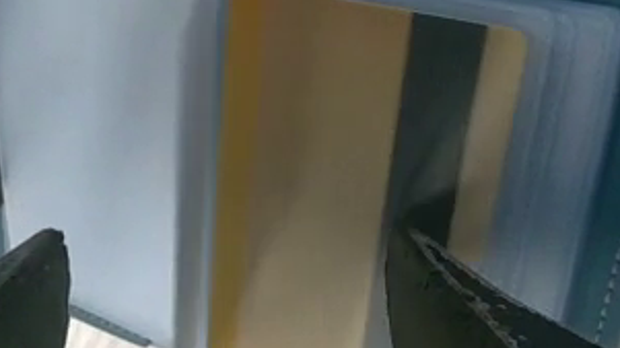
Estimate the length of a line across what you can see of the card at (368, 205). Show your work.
Real size ≈ 5.5 cm
Edge pixels: (217, 178), (488, 227)
Size in pixels = √((488 - 217)² + (227 - 178)²) = 275 px
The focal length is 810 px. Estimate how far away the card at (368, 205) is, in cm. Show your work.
Distance = focal length · real size / size in pixels = 810 · 5.5 / 275 = 16.2 cm
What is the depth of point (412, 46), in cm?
14.0
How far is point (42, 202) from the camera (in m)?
0.198
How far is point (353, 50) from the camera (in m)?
0.145
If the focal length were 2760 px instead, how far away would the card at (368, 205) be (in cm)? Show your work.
Distance = focal length · real size / size in pixels = 2760 · 5.5 / 275 = 55.2 cm
